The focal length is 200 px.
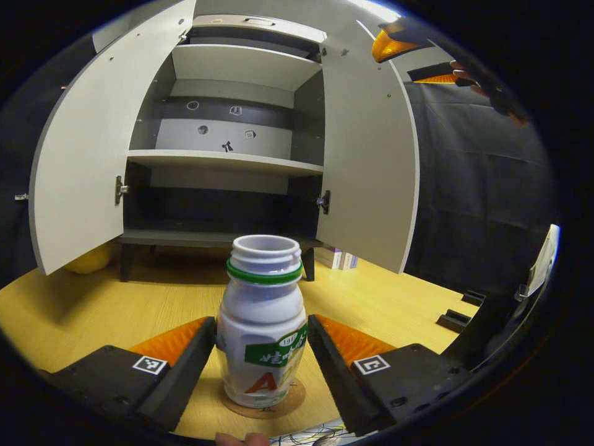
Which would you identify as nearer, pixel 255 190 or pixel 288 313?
pixel 288 313

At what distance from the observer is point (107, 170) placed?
0.689 ft

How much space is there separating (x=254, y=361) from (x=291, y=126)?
0.795 m

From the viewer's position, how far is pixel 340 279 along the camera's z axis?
55.4 cm

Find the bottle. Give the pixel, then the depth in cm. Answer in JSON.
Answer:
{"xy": [263, 334], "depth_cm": 9.2}

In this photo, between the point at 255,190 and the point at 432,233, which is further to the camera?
the point at 432,233

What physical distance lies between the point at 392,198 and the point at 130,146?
0.551m

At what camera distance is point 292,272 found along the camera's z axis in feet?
0.337

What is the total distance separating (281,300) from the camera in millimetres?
101

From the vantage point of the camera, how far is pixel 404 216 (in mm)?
282

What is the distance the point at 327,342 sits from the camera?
101 mm

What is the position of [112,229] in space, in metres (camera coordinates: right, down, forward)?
(-0.339, 0.012, 0.248)

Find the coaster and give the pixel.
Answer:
[291,402]

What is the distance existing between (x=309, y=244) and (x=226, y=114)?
1.906 ft

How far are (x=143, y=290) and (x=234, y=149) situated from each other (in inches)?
22.42

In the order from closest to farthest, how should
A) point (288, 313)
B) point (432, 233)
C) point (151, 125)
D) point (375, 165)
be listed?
point (288, 313), point (375, 165), point (151, 125), point (432, 233)

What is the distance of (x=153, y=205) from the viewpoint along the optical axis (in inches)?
19.90

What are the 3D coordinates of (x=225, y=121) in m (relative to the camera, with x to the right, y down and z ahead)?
(-0.235, -0.412, 0.584)

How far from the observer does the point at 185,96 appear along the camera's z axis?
1.632ft
